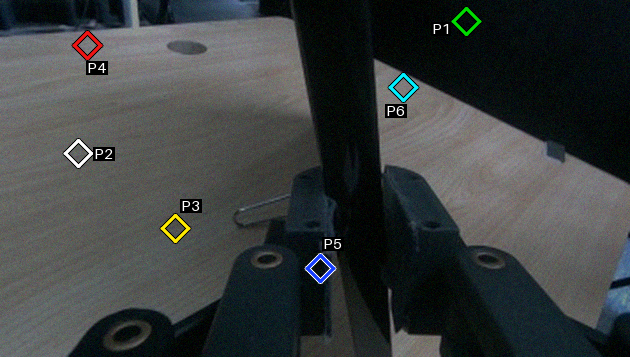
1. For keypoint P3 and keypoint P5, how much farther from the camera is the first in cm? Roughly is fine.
Approximately 17 centimetres
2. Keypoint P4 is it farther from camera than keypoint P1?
No
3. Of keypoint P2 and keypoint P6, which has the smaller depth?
Keypoint P2
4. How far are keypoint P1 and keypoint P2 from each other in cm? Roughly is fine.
Approximately 125 centimetres
